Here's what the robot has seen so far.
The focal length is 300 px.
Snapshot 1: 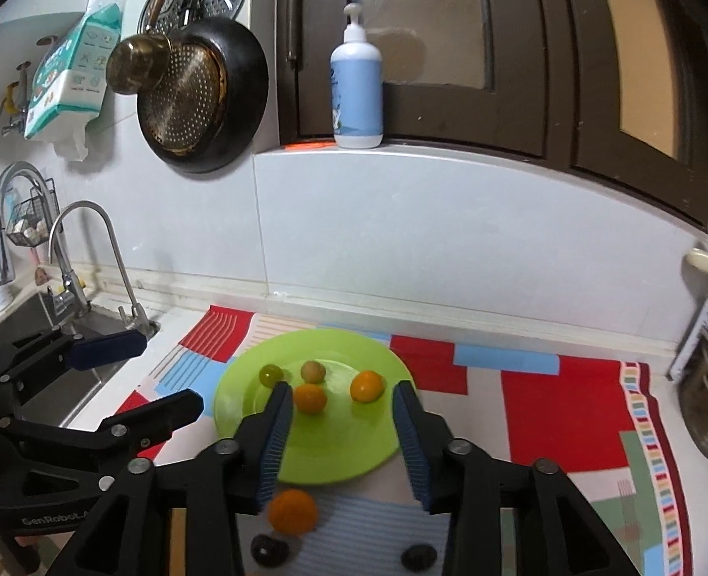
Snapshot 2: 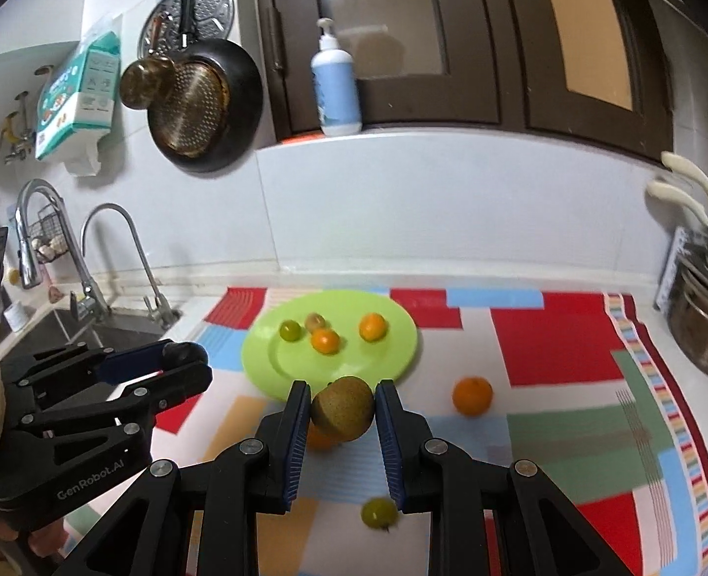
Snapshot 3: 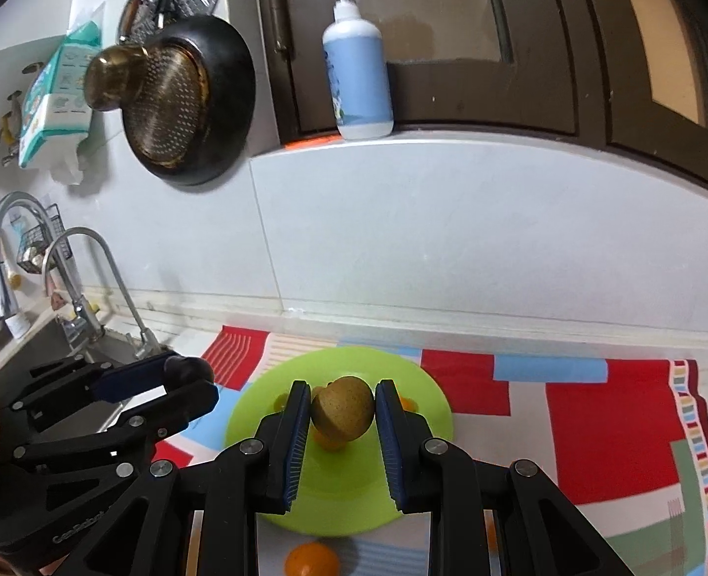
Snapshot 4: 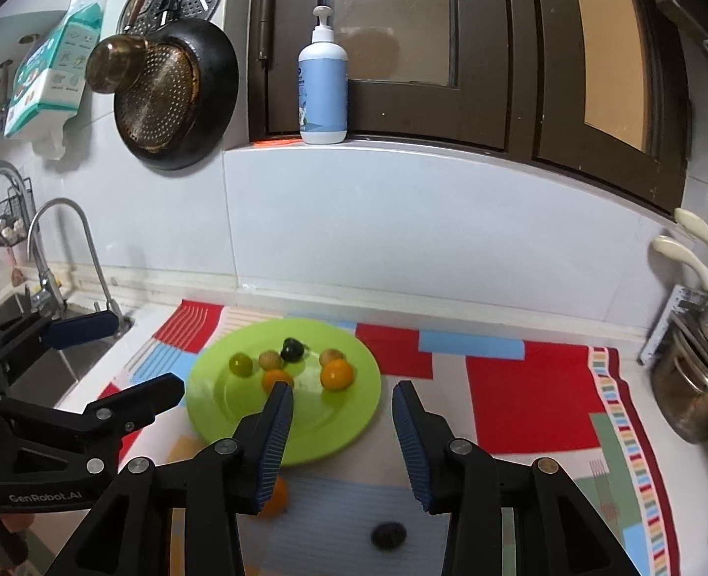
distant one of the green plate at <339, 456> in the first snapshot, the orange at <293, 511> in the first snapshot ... green plate
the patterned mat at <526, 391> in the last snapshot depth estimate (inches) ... 12.7
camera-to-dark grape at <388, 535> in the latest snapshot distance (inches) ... 6.7
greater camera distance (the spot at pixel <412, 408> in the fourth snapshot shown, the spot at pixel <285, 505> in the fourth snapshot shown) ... spot at pixel <285, 505> in the fourth snapshot shown
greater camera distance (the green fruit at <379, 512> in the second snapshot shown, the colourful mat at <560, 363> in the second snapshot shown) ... colourful mat
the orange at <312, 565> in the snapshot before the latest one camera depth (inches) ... 5.4
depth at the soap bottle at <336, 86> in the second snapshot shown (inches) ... 13.8
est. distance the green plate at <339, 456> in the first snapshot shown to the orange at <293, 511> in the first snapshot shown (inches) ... 3.0
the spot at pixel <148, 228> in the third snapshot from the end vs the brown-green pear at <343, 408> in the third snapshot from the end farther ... spot at pixel <148, 228> in the third snapshot from the end
